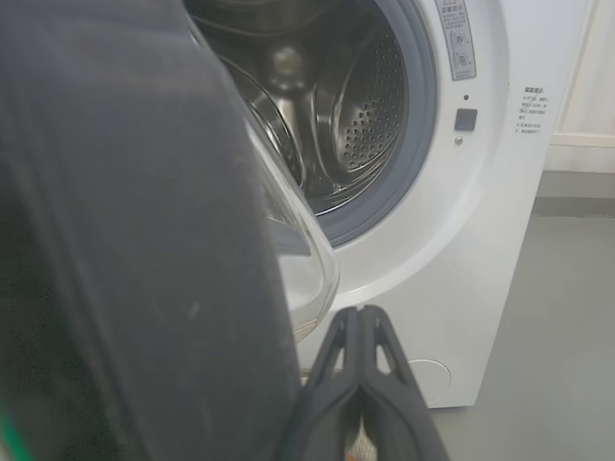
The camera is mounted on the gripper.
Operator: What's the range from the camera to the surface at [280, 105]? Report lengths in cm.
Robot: Around 68.1 centimetres
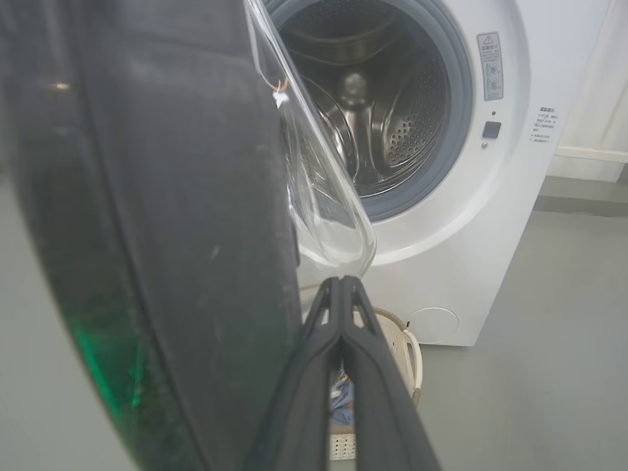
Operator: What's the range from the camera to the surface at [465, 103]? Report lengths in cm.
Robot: Around 42.0 centimetres
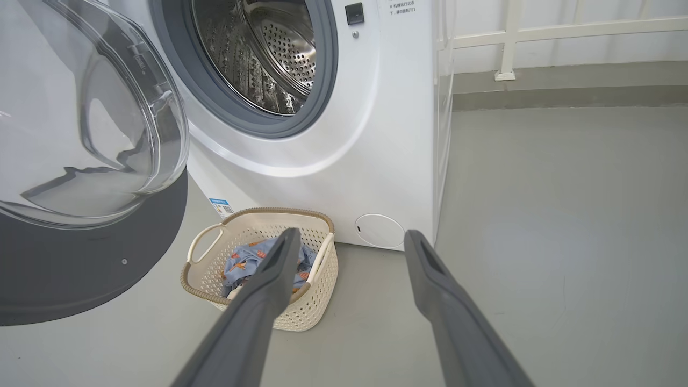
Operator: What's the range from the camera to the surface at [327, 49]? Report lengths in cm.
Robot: Around 35.2 centimetres
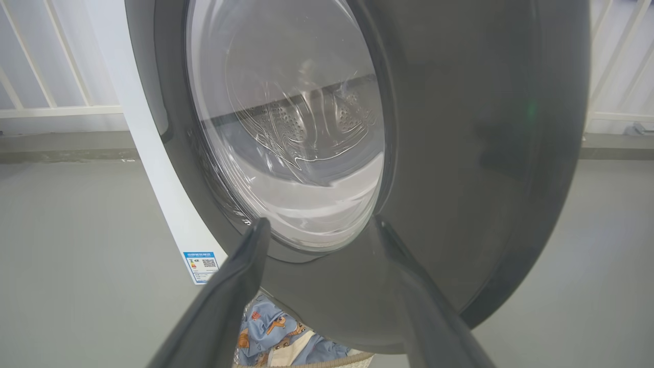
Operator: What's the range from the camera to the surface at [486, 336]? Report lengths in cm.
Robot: Around 52.0 centimetres
